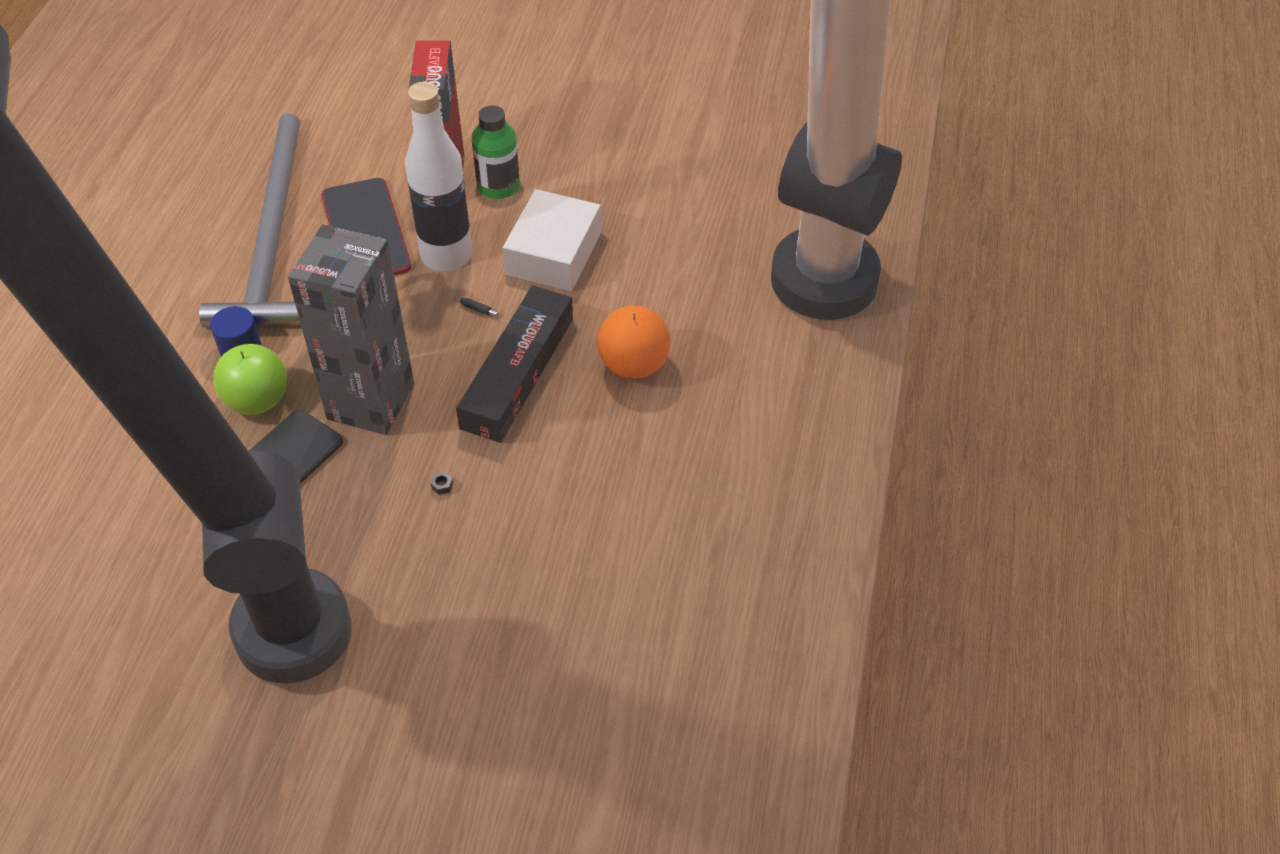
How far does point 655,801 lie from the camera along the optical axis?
1221mm

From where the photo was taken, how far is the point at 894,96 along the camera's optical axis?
1.798m

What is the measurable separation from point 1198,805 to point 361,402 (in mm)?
1288

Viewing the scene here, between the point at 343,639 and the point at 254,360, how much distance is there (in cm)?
32.1

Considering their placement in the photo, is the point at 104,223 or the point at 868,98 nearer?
the point at 868,98

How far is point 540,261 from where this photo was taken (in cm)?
156.6

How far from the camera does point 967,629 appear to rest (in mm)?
2112

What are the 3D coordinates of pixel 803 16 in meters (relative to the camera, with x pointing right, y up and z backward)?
(0.219, 0.550, -1.899)

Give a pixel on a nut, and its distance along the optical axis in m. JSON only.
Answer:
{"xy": [441, 478], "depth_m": 1.423}

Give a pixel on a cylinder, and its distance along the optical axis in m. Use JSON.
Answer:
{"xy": [233, 328], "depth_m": 1.493}

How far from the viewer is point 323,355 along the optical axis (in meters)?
1.385

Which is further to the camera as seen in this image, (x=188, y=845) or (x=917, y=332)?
(x=917, y=332)

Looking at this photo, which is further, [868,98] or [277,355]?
[277,355]

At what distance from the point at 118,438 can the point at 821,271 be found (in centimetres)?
75.9

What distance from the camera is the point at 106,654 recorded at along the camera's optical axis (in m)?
1.305

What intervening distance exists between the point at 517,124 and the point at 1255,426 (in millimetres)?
1365

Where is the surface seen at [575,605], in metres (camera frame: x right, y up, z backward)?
(-0.061, -0.169, -1.340)

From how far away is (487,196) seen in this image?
1.680 meters

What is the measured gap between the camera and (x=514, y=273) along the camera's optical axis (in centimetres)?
159.6
